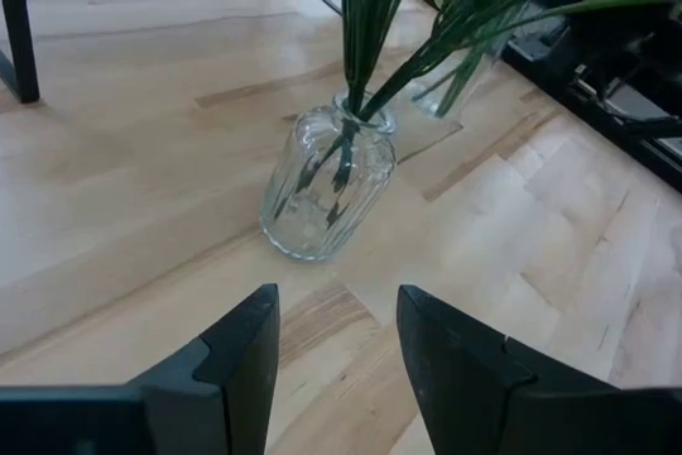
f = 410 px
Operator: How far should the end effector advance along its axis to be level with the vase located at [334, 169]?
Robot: 108 mm
